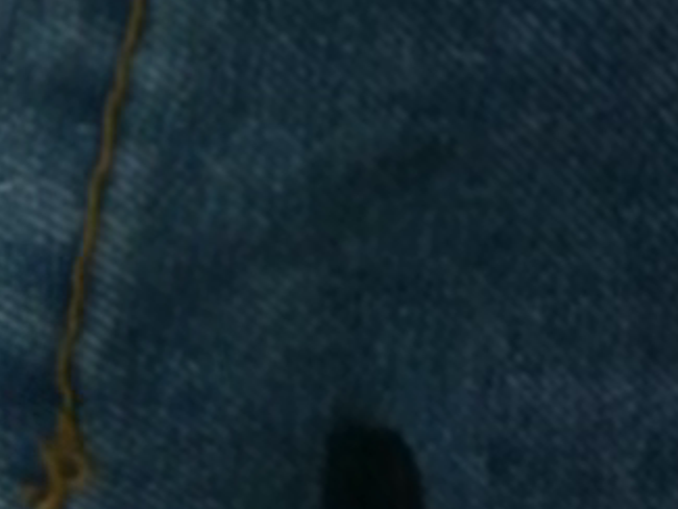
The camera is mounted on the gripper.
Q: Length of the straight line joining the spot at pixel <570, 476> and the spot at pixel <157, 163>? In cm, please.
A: 5.4
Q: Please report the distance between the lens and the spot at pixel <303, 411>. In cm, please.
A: 13.2
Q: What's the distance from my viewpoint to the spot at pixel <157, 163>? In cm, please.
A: 12.8
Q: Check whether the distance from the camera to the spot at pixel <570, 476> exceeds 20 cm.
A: No
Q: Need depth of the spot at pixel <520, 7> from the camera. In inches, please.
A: 5.1
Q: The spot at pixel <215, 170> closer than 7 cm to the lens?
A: No
